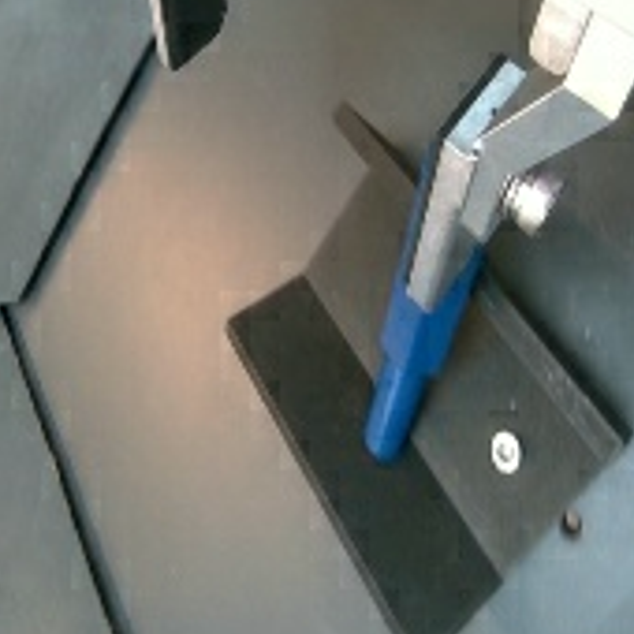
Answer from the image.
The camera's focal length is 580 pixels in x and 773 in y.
With the point at (x=572, y=292) as zero, what's the depth of the point at (x=251, y=244) in cm?
=> Approx. 7.0 centimeters.
Estimate the distance between the camera and the point at (x=35, y=330). Measure in cm.
=> Approx. 36.4 centimeters.
I'd like the distance from the camera to the point at (x=307, y=143). Measure in cm.
=> Approx. 27.1 centimeters.
Please identify which of the point at (x=195, y=206) and the point at (x=363, y=57) is nearest the camera.
=> The point at (x=363, y=57).
Range to the point at (x=236, y=482) in cm?
=> Approx. 28.1 centimeters.
How far do you reckon the point at (x=195, y=206) is from the point at (x=363, y=57) in cm?
=> Approx. 10.5 centimeters.
Please estimate how far the point at (x=35, y=330) lies from the point at (x=251, y=244). Measure in cm.
=> Approx. 17.4 centimeters.
If I drew a straight line from the point at (x=307, y=143) to the point at (x=236, y=482), how long would it be in cm?
=> Approx. 12.6 centimeters.
